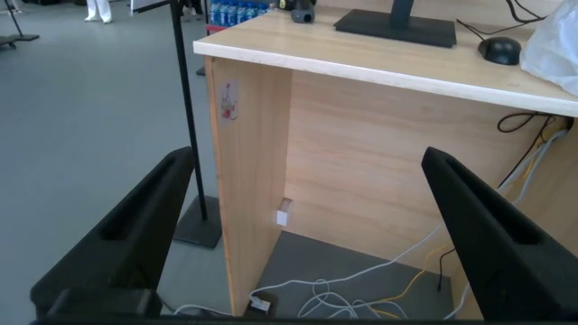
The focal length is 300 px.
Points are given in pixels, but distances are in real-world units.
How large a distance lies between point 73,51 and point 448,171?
3.73 metres

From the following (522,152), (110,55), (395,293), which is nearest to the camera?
(522,152)

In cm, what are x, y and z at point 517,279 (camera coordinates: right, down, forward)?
(6.0, 2.9, 7.4)

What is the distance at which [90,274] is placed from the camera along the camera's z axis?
0.223 ft

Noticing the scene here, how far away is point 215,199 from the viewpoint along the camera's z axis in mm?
1419

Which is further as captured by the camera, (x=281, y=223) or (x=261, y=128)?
(x=281, y=223)

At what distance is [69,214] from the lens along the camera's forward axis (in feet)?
4.47

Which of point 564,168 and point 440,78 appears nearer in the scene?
point 440,78

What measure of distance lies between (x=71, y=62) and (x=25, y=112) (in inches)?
35.37

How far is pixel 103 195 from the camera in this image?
1.47 meters

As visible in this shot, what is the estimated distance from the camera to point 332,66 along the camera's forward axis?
409mm

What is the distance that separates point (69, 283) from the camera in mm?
66

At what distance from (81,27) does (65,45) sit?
1.879 ft

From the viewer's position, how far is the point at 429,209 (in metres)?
1.01

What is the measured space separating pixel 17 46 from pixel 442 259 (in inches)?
165.27

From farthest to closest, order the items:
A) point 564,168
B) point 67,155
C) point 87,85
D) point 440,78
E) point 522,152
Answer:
point 87,85, point 67,155, point 522,152, point 564,168, point 440,78

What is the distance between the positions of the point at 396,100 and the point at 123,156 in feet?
5.05

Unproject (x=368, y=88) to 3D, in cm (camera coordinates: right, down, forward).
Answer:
(24.2, -23.0, 84.6)

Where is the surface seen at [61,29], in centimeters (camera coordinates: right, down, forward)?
(-261.9, -162.1, 339.9)

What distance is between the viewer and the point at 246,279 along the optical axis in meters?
0.93

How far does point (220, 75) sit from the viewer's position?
49.7 cm

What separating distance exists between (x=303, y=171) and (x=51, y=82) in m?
2.49

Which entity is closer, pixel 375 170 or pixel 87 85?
pixel 375 170
